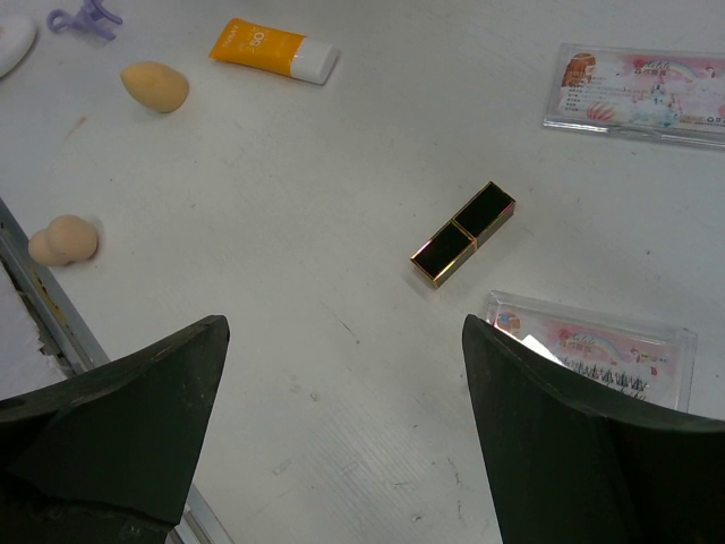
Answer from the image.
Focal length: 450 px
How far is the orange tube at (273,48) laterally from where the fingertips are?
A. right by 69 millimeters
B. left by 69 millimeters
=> B.
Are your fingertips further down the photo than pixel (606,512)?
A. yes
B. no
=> B.
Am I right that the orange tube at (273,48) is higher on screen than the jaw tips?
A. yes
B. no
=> A.
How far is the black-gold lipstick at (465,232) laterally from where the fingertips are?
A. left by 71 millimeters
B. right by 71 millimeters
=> B.
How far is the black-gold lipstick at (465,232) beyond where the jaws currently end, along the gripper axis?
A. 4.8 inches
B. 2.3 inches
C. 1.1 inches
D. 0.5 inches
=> A.
